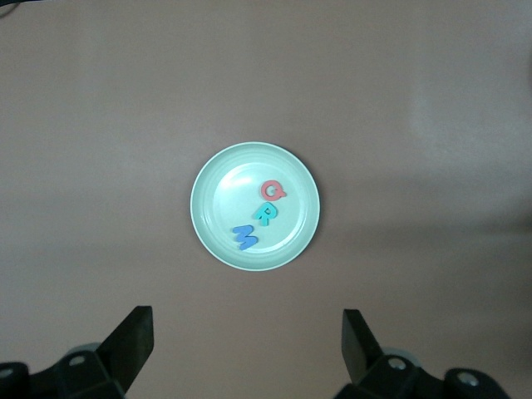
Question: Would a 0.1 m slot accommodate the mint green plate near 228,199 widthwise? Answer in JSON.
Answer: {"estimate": false}

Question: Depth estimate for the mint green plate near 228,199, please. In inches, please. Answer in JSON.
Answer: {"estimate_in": 20.4}

